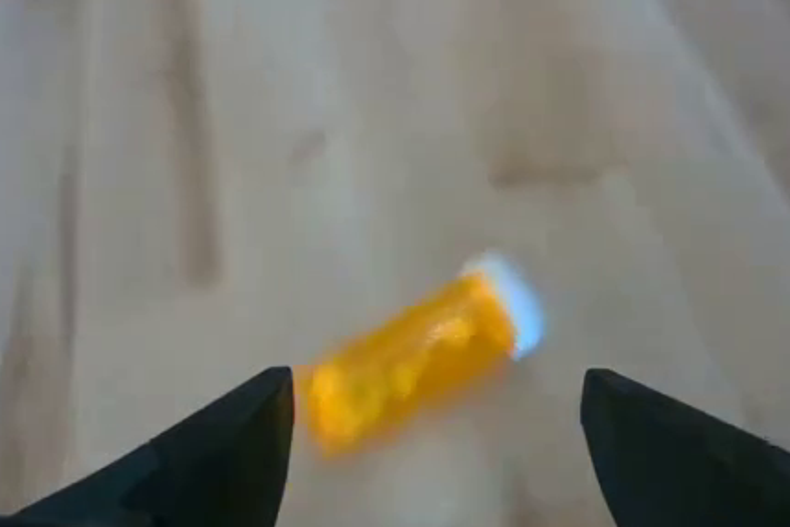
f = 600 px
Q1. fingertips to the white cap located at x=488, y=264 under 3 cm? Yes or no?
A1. no

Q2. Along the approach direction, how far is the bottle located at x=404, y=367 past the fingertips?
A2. 1.4 in

